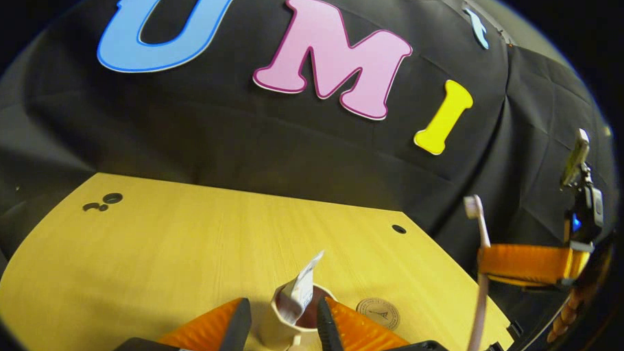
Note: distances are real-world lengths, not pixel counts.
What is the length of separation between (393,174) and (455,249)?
1.899 feet

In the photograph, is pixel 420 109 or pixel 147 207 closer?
pixel 147 207

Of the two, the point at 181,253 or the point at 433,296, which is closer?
the point at 181,253

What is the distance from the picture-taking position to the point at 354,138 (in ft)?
1.858

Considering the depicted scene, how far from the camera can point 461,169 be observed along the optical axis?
0.749 meters

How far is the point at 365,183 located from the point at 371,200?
90mm

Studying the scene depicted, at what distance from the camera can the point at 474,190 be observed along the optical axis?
2.536 ft

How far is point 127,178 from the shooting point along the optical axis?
0.441 m

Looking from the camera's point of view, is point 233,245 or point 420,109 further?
point 420,109

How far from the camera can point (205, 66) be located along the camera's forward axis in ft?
1.200

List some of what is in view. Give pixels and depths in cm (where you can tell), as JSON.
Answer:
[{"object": "beige cup", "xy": [281, 326], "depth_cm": 17.1}, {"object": "wooden desktop", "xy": [180, 261], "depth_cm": 28.4}, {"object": "toothpaste tube", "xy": [303, 283]}, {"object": "round brown coaster", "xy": [378, 312], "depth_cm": 30.9}]

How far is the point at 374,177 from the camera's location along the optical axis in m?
0.659

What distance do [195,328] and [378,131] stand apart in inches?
23.60

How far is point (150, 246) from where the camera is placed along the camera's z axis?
0.284 metres

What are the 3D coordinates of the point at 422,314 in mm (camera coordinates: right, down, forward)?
(238, 304, 320)

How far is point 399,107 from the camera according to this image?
1.797ft

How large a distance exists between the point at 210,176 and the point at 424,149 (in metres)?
0.642

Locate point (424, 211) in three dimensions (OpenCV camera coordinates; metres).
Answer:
(0.473, 0.153, 0.824)
